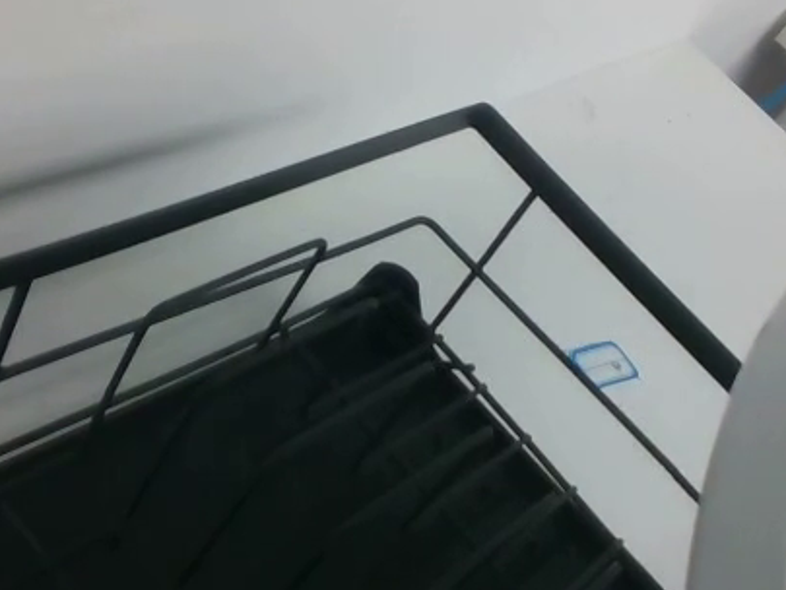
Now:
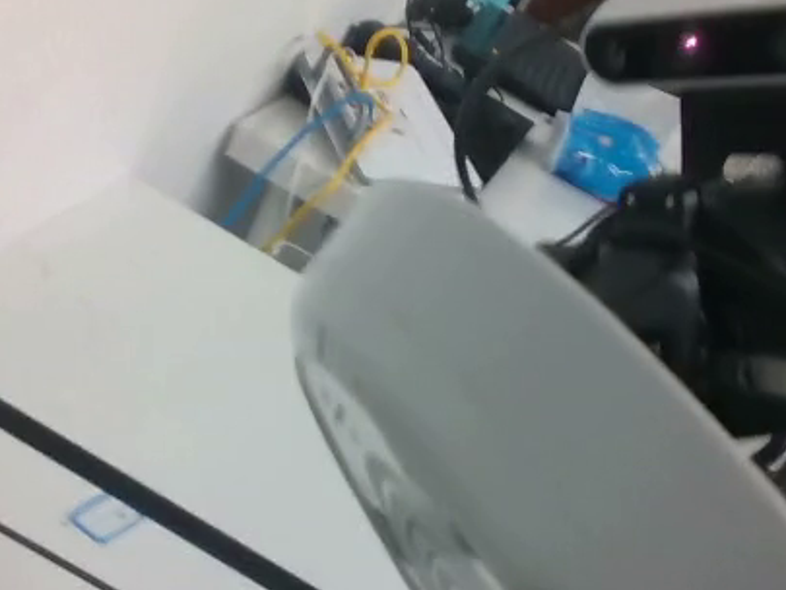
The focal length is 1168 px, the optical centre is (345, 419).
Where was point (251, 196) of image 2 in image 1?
out of view
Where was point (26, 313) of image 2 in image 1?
[563, 150]
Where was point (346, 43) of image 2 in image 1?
out of view
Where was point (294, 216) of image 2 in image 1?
out of view
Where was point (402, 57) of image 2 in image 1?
out of view
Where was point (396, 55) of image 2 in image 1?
out of view
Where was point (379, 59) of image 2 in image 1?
out of view
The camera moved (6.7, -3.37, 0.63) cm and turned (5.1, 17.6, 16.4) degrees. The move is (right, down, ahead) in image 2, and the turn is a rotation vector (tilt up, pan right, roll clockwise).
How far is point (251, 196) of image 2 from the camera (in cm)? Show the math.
Same point in image 1: out of view, so can't triangulate
Estimated depth ≈ 116.7 cm
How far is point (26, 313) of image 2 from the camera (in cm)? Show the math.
Same point in image 1: (563, 150)
Lens distortion: small
Without the rotation = (563, 150) rotated by (-5.1, -17.6, -16.4) degrees = (136, 259)
Shift in x = 136 − 26 = 110 px
Pixels from centre = 136 − 345 = -209 px
Depth = (focal length × move right − pixels from centre × move ahead) / shift = (1168 × 6.7 − (-209) × 0.63) / 110 = (7825.6 − (-131.67)) / 110 = 7957.27 / 110 = 72.3 cm
